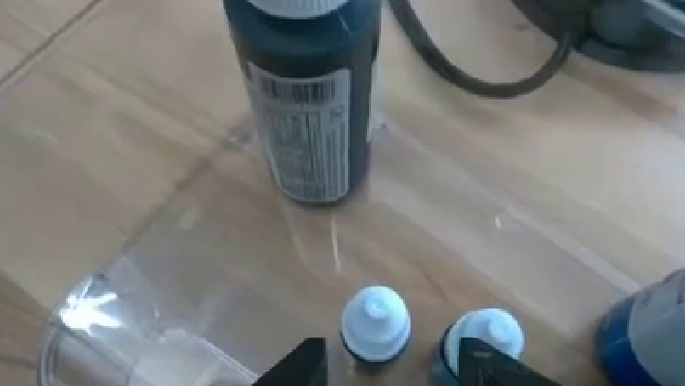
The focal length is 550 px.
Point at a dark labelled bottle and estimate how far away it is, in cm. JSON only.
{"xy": [300, 0], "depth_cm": 10.7}
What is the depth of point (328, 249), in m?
0.19
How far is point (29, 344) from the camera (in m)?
0.18
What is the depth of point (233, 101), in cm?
20.4
